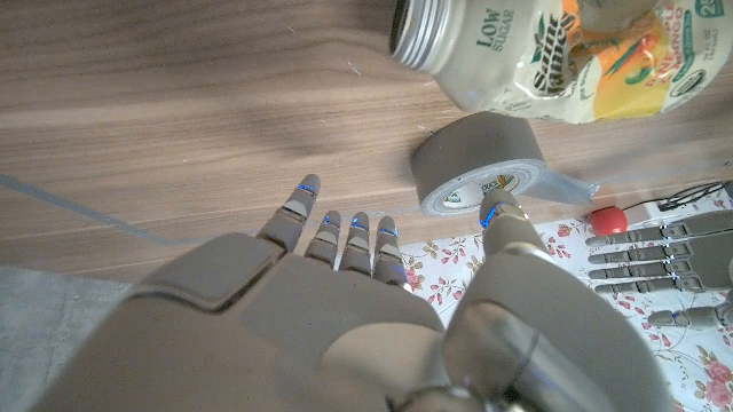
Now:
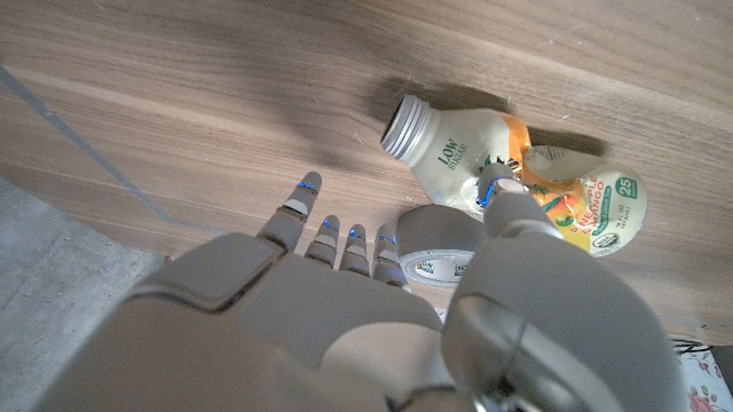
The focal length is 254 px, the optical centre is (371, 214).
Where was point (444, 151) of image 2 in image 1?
[484, 29]
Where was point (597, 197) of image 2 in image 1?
[676, 29]
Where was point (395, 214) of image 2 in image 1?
[407, 152]
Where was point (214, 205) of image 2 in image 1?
[211, 211]
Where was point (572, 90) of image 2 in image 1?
out of view
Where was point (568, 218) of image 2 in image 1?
[644, 68]
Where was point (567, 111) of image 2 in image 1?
out of view
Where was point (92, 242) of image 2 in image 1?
[103, 291]
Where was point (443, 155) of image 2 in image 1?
[483, 35]
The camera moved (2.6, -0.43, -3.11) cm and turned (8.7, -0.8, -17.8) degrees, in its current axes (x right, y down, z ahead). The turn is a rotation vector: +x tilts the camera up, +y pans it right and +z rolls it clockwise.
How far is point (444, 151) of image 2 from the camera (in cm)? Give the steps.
Match in image 1: (484, 29)
Lens distortion: small, but non-square pixels can throw off triangulation
Depth by eye: about 15.8 cm
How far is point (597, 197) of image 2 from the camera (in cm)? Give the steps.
Match in image 1: (676, 29)
Lens distortion: small, but non-square pixels can throw off triangulation
Depth by eye: about 17.5 cm
